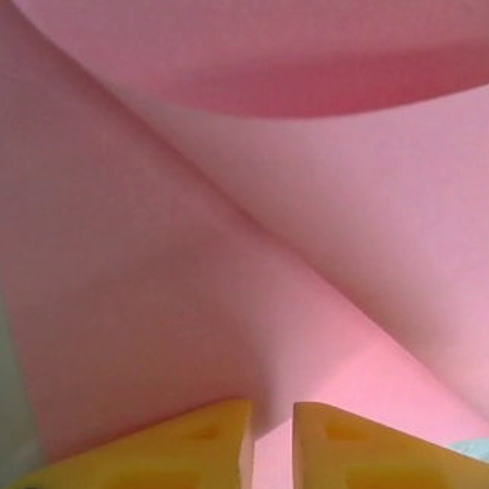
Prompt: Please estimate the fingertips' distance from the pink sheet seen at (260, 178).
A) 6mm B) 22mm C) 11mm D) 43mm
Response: D) 43mm

